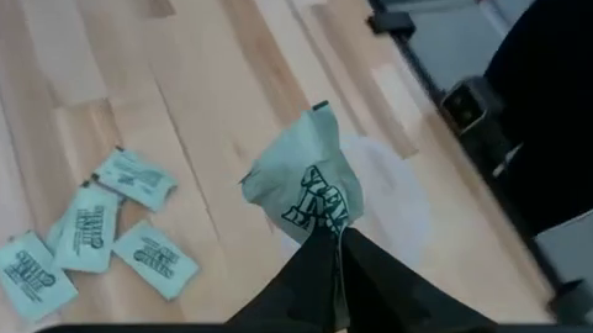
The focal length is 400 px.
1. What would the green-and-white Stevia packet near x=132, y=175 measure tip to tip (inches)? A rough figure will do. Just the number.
2
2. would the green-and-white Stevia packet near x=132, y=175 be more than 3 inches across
No.
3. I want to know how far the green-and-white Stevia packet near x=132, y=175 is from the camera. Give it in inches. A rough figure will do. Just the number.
13
